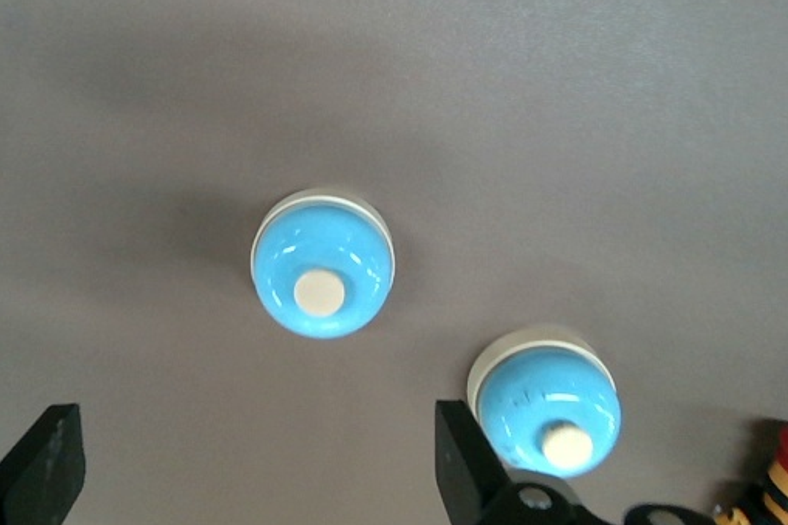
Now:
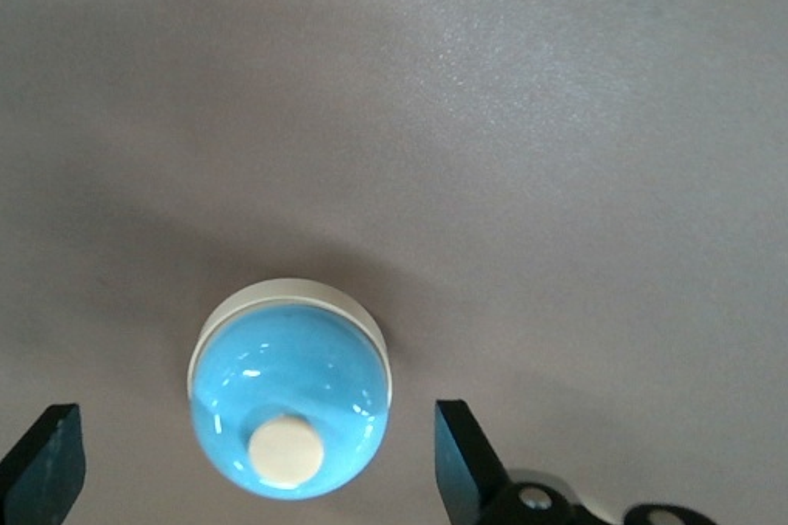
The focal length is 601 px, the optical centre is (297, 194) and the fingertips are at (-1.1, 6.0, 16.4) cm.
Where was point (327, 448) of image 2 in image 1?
[349, 291]
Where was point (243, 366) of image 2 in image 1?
[285, 243]
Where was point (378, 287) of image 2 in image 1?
[384, 198]
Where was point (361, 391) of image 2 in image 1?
[371, 258]
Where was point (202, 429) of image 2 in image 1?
[262, 290]
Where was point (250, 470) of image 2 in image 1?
[295, 305]
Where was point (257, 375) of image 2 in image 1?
[295, 247]
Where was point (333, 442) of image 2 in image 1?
[353, 286]
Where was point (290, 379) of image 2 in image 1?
[318, 248]
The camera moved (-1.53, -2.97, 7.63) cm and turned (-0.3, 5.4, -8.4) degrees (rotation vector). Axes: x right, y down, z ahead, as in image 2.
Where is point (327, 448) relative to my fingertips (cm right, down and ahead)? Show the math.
In image 1: (349, 291)
Lens distortion: small
Without the rotation = (349, 291) rotated by (0.3, -5.4, 8.4) degrees = (278, 290)
Parallax in y = 290 − 448 = -158 px
Pixels from centre = 290 − 194 = 96 px
Depth = (focal length × move down − pixels from centre × move ahead) ÷ parallax = (601 × (-2.97) − 96 × 7.63) ÷ (-158) = (-1784.97 − 732.48) ÷ (-158) = -2517.45 ÷ (-158) = 15.9 cm
Right of the camera = (x − centre x) × depth ÷ focal length = (327 − 297) × 15.9 ÷ 601 = 0.8 cm
Down from the camera = (y − centre y) × depth ÷ focal length = (448 − 194) × 15.9 ÷ 601 = 6.7 cm
Offset = (right, down, depth) − fingertips = (0.8, 6.7, 15.9) − (-1.1, 6.0, 16.4) = (1.9, 0.7, -0.5) cm
If I closed now, would that point be between the fingertips? yes
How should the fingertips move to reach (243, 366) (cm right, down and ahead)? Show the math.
In image 1: (285, 243)
Lens distortion: small
Without the rotation = (285, 243) rotated by (0.3, -5.4, 8.4) degrees = (221, 234)
Parallax in y = 234 − 366 = -132 px
Pixels from centre = 234 − 194 = 40 px
Depth = (focal length × move down − pixels from centre × move ahead) ÷ parallax = (601 × (-2.97) − 40 × 7.63) ÷ (-132) = (-1784.97 − 305.2) ÷ (-132) = -2090.17 ÷ (-132) = 15.8 cm
Right of the camera = (x − centre x) × depth ÷ focal length = (243 − 297) × 15.8 ÷ 601 = -1.4 cm
Down from the camera = (y − centre y) × depth ÷ focal length = (366 − 194) × 15.8 ÷ 601 = 4.5 cm
Offset = (right, down, depth) − fingertips = (-1.4, 4.5, 15.8) − (-1.1, 6.0, 16.4) = (-0.3, -1.5, -0.6) cm
If I closed now, would that point be between the fingertips? maybe
